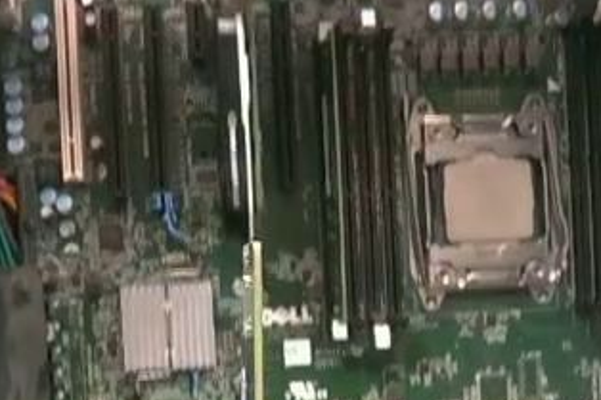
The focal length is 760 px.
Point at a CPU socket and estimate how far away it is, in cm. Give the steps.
Pixel: (489, 217)
Edge pixels: (485, 115), (491, 289)
Size in the image = sqrt((491 - 485)^2 + (289 - 115)^2) = 174 px
True size ≈ 8.4 cm
Distance from the camera = focal length * true size / size in the image = 760 * 8.4 / 174 = 36.7 cm
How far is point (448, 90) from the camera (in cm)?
37.0
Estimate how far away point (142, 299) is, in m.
0.360
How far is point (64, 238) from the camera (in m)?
0.367
